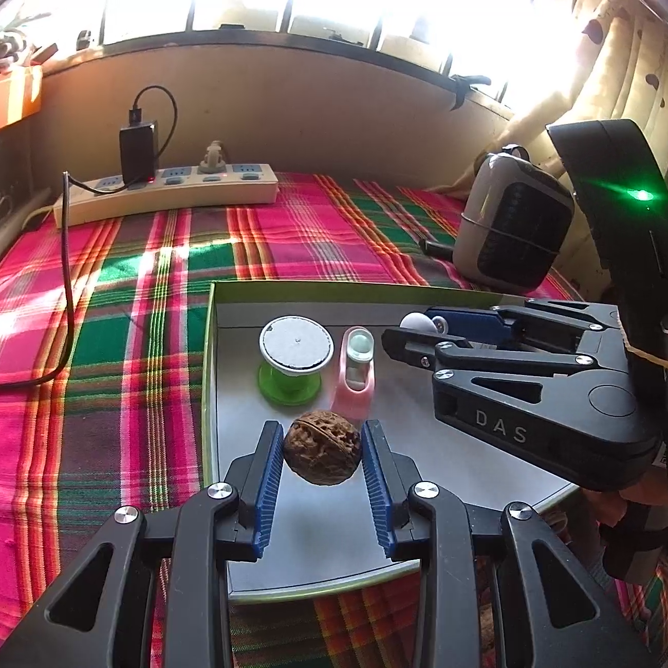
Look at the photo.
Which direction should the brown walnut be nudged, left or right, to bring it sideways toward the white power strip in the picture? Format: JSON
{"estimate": "left"}
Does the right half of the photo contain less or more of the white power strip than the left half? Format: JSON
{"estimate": "less"}
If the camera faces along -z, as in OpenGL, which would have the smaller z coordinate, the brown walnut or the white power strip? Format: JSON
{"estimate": "the white power strip"}
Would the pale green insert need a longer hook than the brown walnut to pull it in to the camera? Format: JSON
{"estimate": "yes"}
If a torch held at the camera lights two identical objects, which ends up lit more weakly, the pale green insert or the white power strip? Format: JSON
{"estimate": "the white power strip"}
